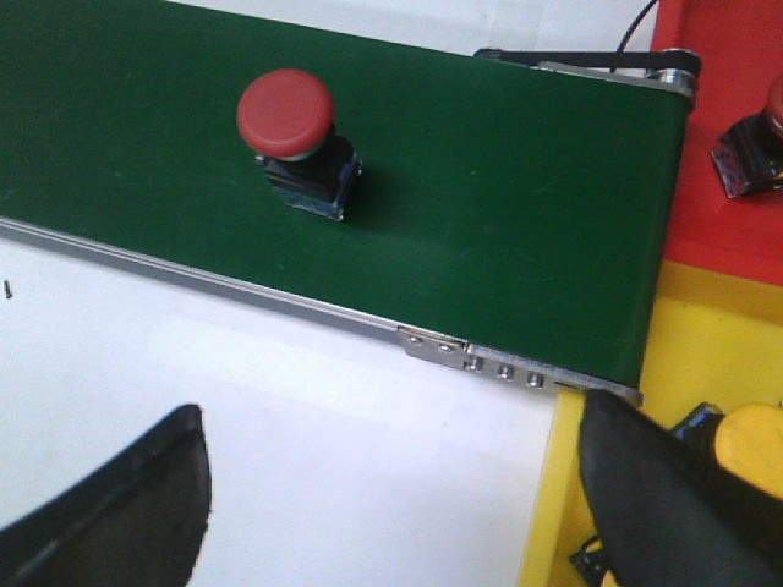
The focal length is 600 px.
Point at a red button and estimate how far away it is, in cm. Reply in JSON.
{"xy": [286, 107], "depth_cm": 22.8}
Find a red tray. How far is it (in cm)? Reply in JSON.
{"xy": [718, 232], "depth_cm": 34.6}
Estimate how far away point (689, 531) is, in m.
0.077
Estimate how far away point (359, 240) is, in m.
0.295
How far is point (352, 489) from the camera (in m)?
0.331
